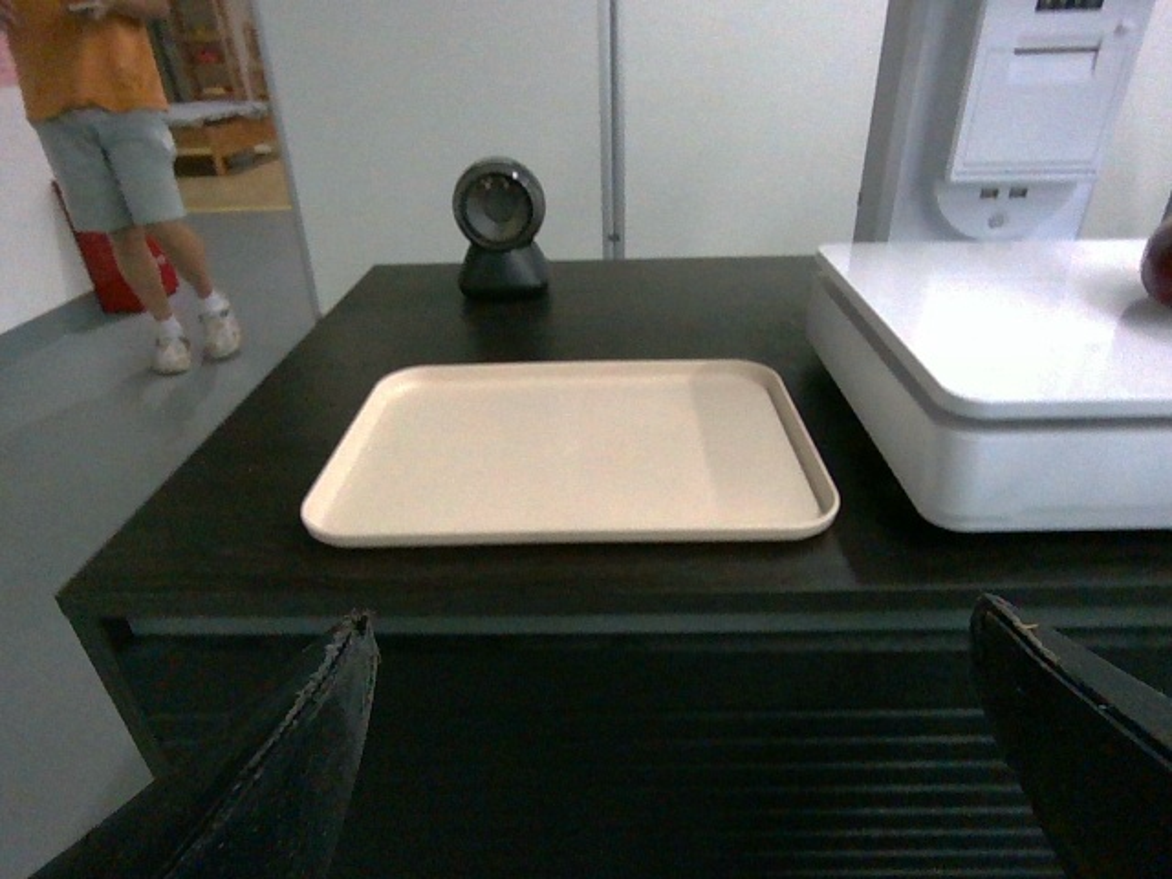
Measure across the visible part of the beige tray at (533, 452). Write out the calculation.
Physical size: about 30.5 cm
Edge pixels: (333, 456), (814, 448)
Size in the image = sqrt((814 - 333)^2 + (456 - 448)^2) = 481 px
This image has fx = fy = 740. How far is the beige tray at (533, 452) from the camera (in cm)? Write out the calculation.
Depth = focal length * physical size / size in the image = 740 * 30.5 / 481 = 46.9 cm
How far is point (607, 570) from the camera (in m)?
0.382
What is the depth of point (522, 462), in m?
0.475
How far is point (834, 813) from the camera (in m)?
0.425
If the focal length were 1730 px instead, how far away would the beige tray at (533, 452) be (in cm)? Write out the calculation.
Depth = focal length * physical size / size in the image = 1730 * 30.5 / 481 = 109.7 cm
